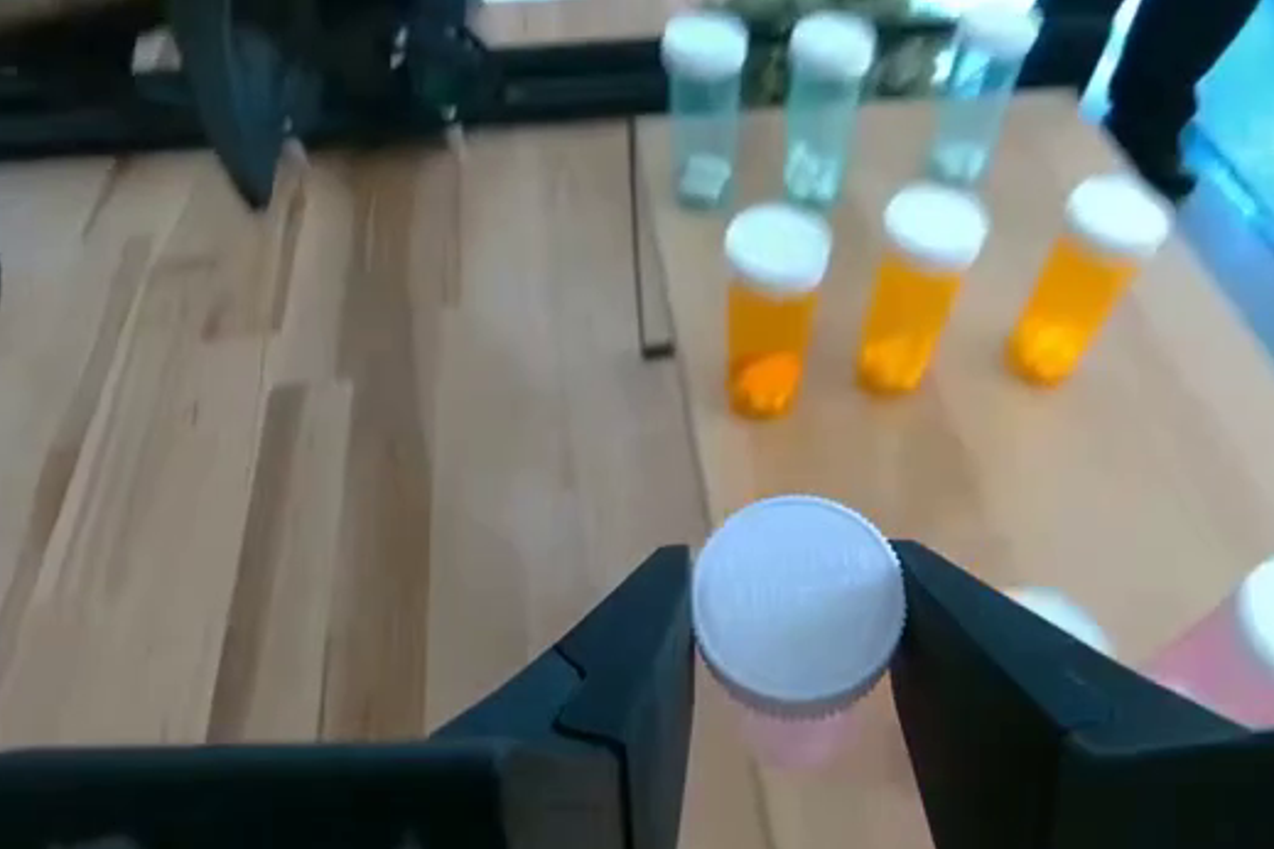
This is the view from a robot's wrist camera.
[request] Guess how far the yellow medicine bottle at (x=779, y=234) is from the lens. Use centimetres. Format: JSON
[reply] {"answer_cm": 19.9}
[request] Grasp planning: width of the yellow medicine bottle at (x=779, y=234)? Use centimetres. Format: JSON
[reply] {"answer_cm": 2.3}
[request] Estimate the true distance between the yellow medicine bottle at (x=779, y=234) and the white cap at (x=799, y=595). Use centimetres. Format: JSON
[reply] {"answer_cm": 12.7}
[request] Find the distance between the white cap at (x=799, y=595) and the camera. Use centimetres. Format: JSON
[reply] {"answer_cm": 9.3}
